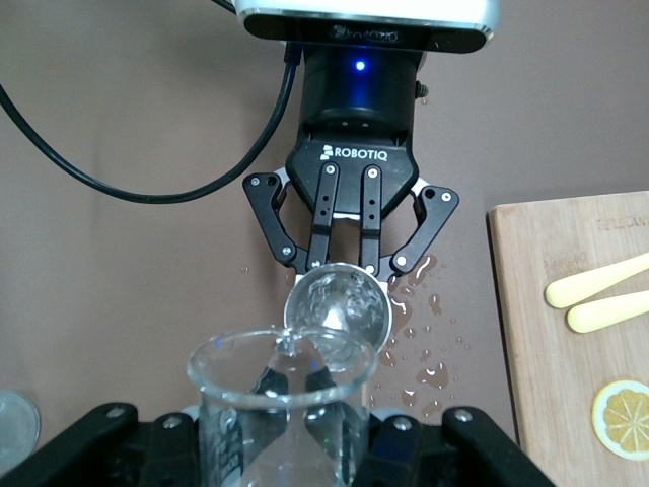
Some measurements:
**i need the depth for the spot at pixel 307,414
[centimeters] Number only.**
10.2

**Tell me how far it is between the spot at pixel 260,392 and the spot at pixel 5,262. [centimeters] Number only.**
41.6

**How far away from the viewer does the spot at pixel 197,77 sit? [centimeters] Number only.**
40.0

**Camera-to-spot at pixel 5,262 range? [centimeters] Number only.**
38.7

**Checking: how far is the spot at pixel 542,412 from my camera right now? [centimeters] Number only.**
31.5

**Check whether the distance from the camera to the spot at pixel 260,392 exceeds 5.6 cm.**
yes

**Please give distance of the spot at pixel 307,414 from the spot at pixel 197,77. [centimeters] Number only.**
38.9

